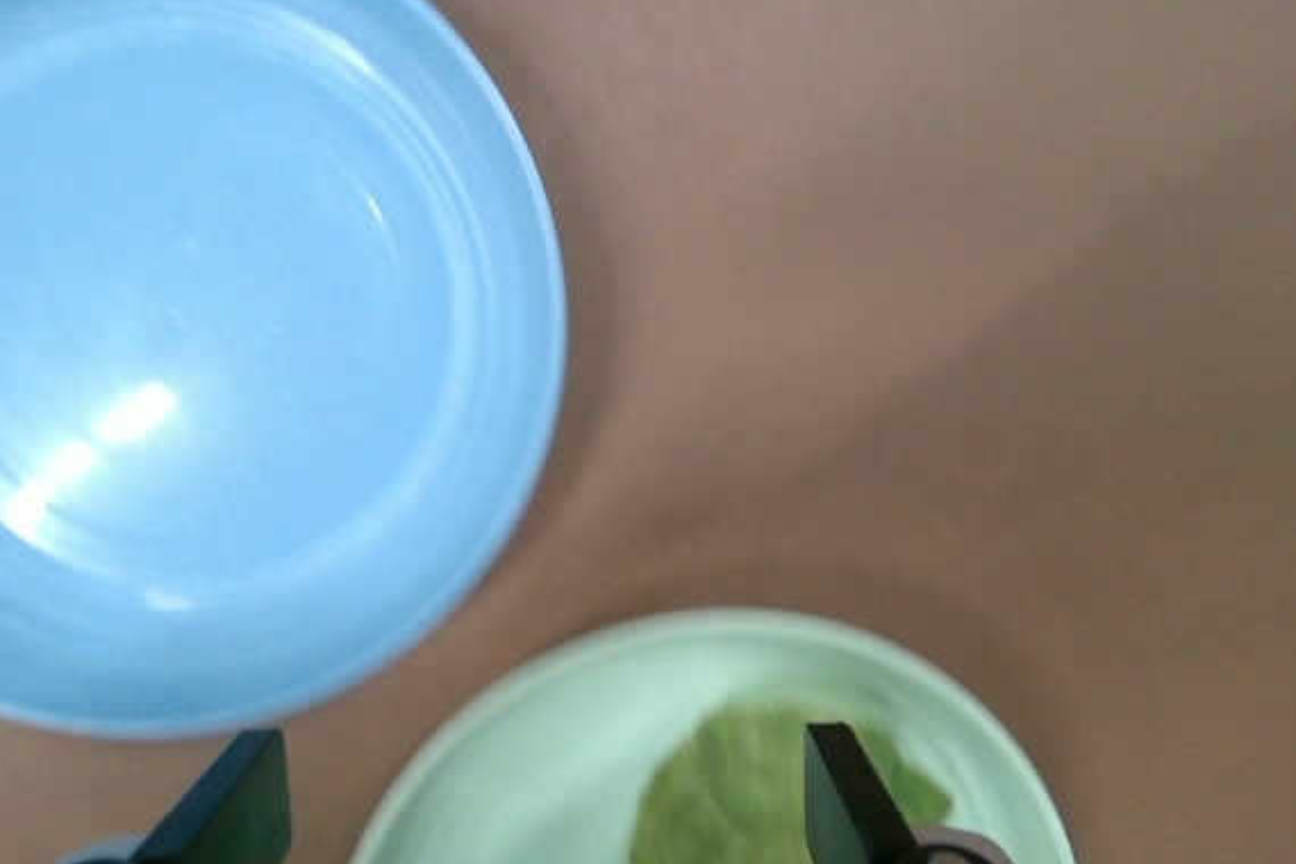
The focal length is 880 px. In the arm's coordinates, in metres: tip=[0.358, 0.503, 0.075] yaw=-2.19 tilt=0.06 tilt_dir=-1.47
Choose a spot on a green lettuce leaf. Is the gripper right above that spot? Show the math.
Green lettuce leaf: at (737, 856)
Going straight down, the gripper lands at: (550, 608)
Offset right in the image ~ 0.048 m
Offset up in the image ~ -0.063 m
Image right, in the arm's axes = (cos(yaw), sin(yaw)) = (cos(-2.19), sin(-2.19)) = (-0.580, -0.814)
Image up, in the arm's axes = (-sin(yaw), cos(yaw)) = (0.814, -0.580)
Move = offset right * image right + offset up * image up = 0.048 * (-0.580, -0.814) + (-0.063) * (0.814, -0.580) = (-0.079, -0.003) m
Goal = tip + move = (0.358, 0.503) + (-0.079, -0.003) = (0.279, 0.500) m
Distance to move = sqrt((-0.079)**2 + (-0.003)**2) = 0.079 m
Lined up (within 0.02 m)? 0.079 >= 0.02, so no
